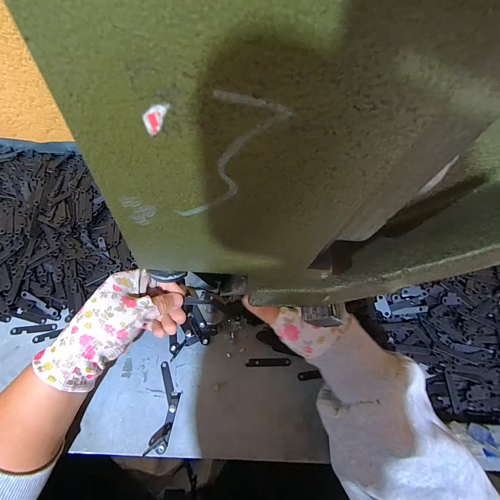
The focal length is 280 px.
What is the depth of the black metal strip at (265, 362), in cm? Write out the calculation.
Edges: (245, 362), (291, 362)
Physical span ≈ 5.5 cm
Apparent span = 291 − 245 = 46 px
Depth = focal length × physical span ÷ apparent span = 280 × 5.5 ÷ 46 = 33.5 cm
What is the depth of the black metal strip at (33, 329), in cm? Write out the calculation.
Edges: (10, 332), (57, 326)
Physical span ≈ 5.8 cm
Apparent span = √((57 − 10)² + (332 − 326)²) = 47 px
Depth = focal length × physical span ÷ apparent span = 280 × 5.8 ÷ 47 = 34.6 cm
